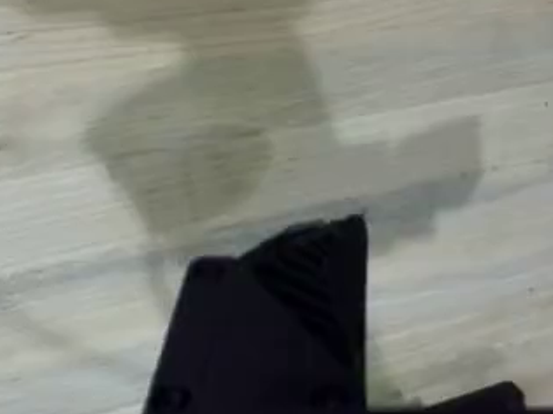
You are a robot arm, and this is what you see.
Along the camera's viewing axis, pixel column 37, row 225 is 13.5 inches out.
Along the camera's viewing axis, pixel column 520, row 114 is 14.7 inches out.
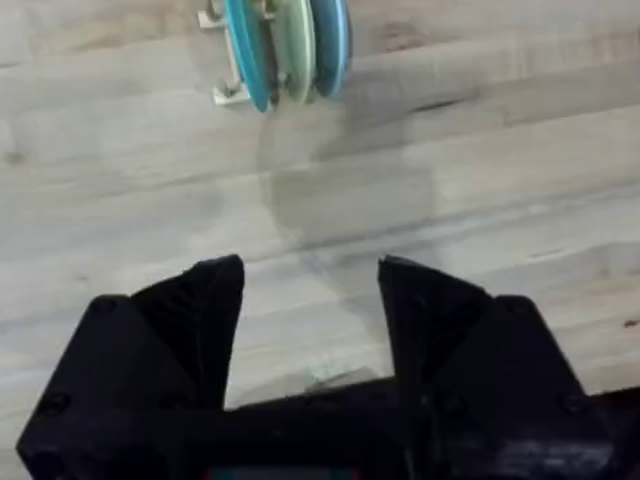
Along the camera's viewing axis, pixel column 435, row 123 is 19.0 inches out.
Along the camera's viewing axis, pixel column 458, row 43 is 18.5 inches out.
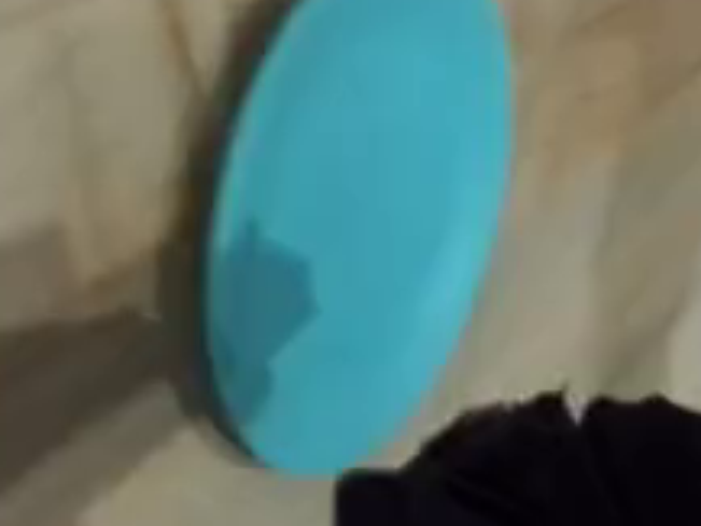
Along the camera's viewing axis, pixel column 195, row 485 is 9.0 inches out.
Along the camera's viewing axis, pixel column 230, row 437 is 9.3 inches out.
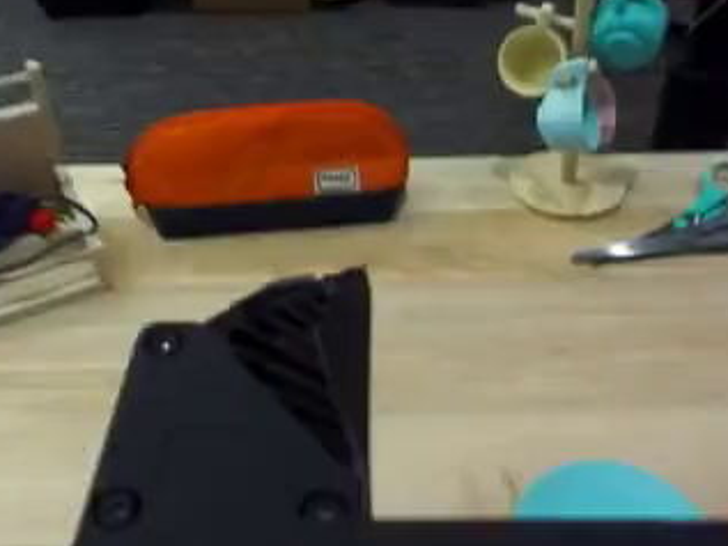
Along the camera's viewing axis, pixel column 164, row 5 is 132.0 inches out.
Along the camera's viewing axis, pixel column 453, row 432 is 21.7 inches out.
